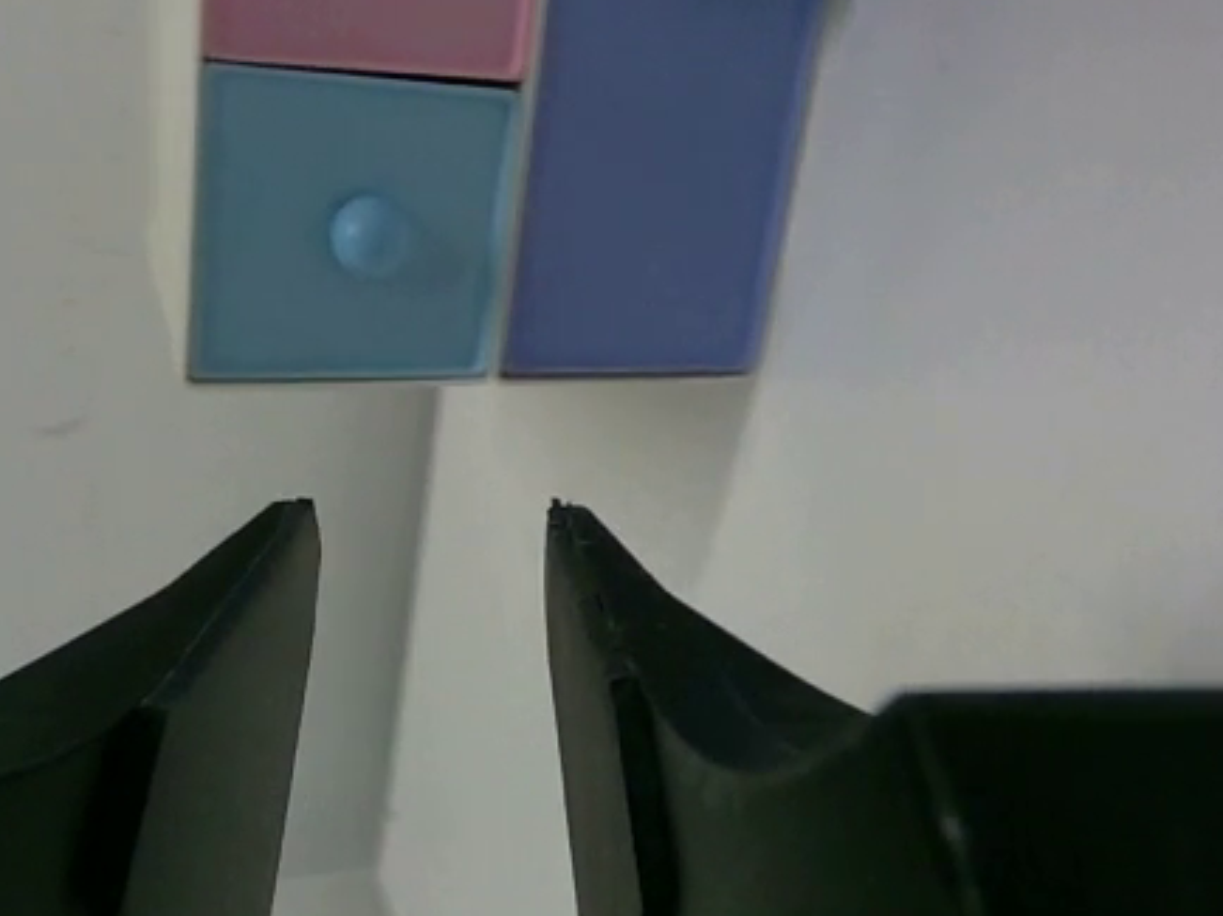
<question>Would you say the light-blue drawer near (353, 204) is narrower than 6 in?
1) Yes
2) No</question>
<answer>1</answer>
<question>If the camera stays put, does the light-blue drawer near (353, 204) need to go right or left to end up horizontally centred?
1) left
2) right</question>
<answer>2</answer>
